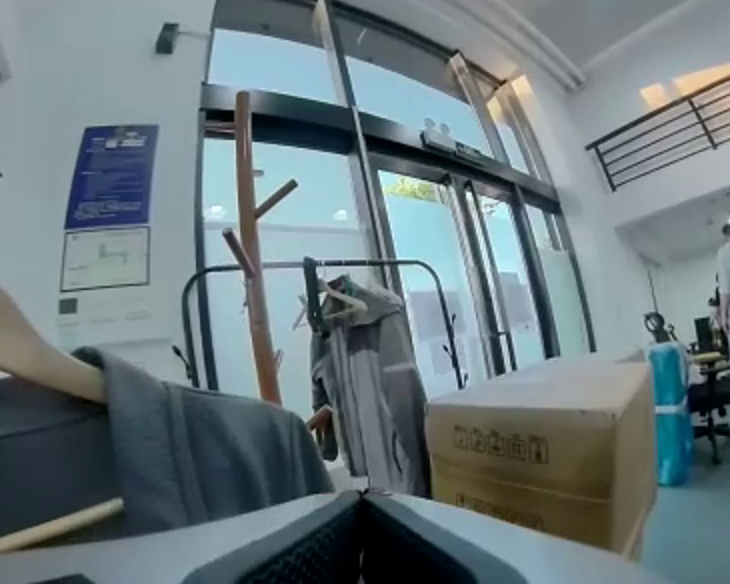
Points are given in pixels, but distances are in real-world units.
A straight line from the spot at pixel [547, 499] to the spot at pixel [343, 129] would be 77.1 inches long.
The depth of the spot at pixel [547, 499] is 13.0 inches.
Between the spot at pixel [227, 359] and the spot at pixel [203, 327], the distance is 6.4 inches.
